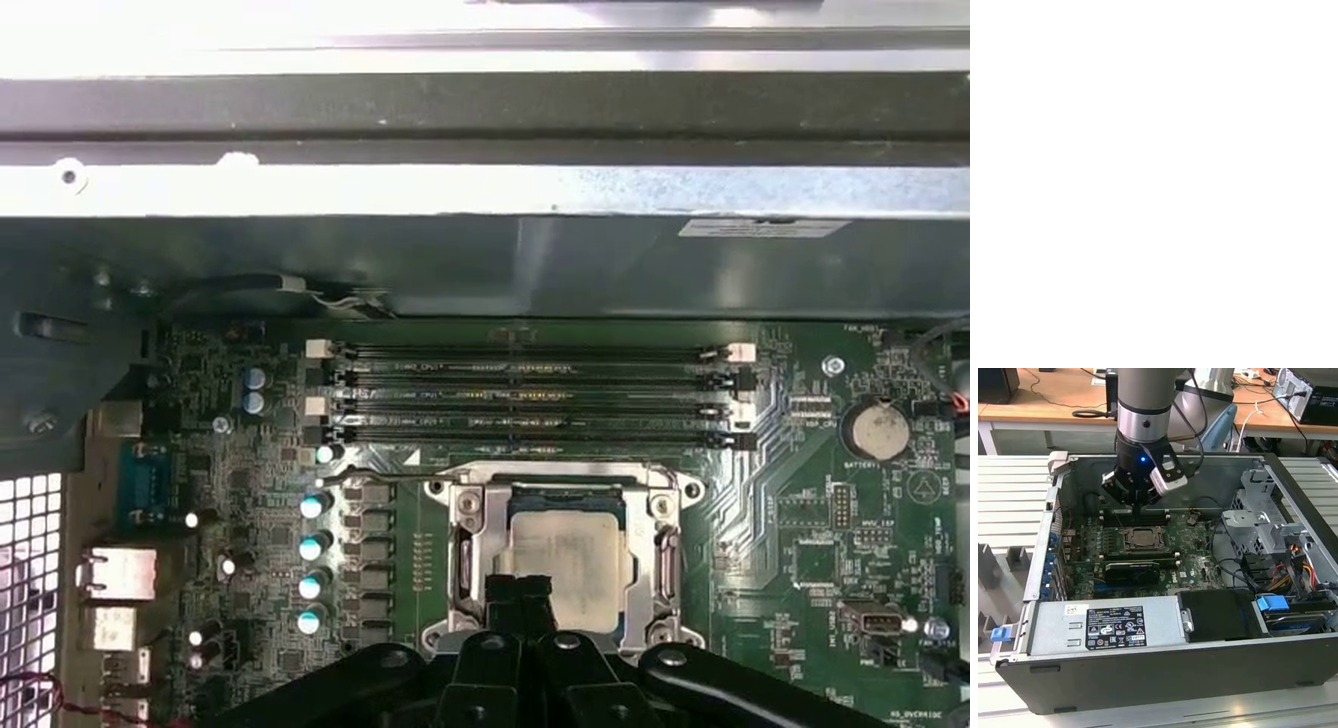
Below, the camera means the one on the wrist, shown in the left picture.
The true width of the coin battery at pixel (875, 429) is 2.3 cm.
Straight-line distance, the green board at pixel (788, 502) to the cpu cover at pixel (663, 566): 5.3 cm.
